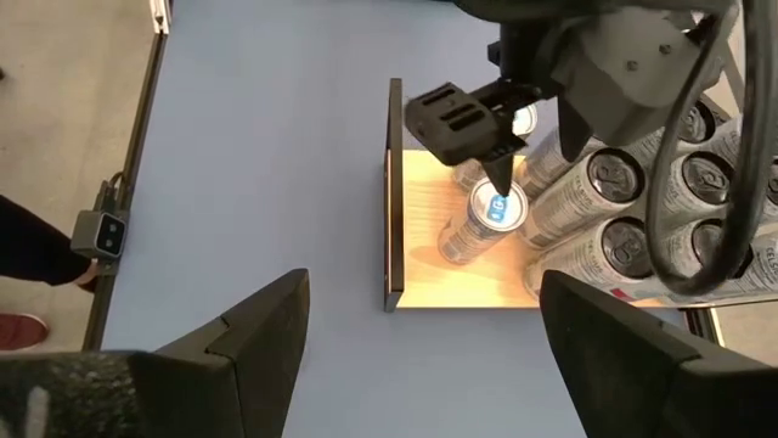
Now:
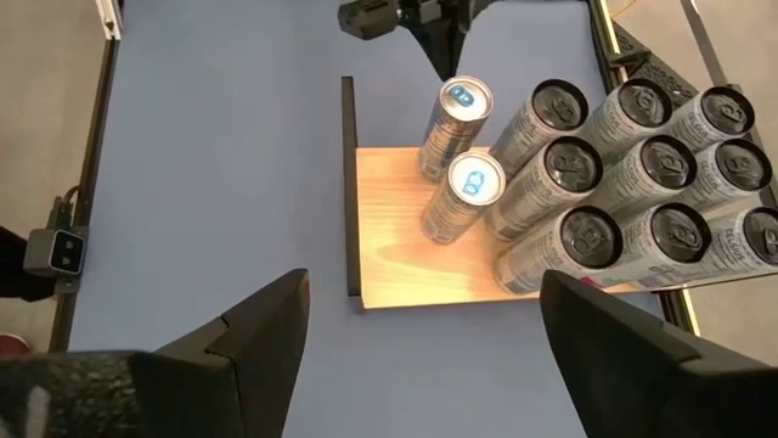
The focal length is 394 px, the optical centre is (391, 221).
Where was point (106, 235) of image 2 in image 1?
[146, 221]
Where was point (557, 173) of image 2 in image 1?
[599, 183]
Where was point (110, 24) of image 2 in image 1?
[159, 18]
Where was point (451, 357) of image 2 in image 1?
[477, 361]
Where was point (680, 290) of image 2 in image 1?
[708, 308]
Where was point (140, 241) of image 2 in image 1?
[178, 229]
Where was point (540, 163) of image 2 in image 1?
[582, 172]
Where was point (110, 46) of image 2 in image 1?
[157, 41]
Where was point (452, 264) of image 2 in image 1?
[483, 269]
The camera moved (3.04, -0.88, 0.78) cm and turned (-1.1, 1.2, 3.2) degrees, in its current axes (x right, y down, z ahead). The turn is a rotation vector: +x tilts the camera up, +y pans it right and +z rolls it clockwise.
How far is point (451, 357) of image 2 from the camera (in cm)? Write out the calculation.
Same point in image 1: (477, 361)
Lens distortion: small
Corrected for the turn = (477, 361) rotated by (1.1, -1.2, -3.2) degrees = (475, 347)
Shift in x = 475 - 451 = 24 px
Pixels from centre = 475 - 391 = 84 px
Depth = (focal length × move right - pixels from centre × move ahead) / shift = (394 × 3.04 - 84 × 0.78) / 24 = (1197.76 - 65.52) / 24 = 1132.24 / 24 = 47.2 cm
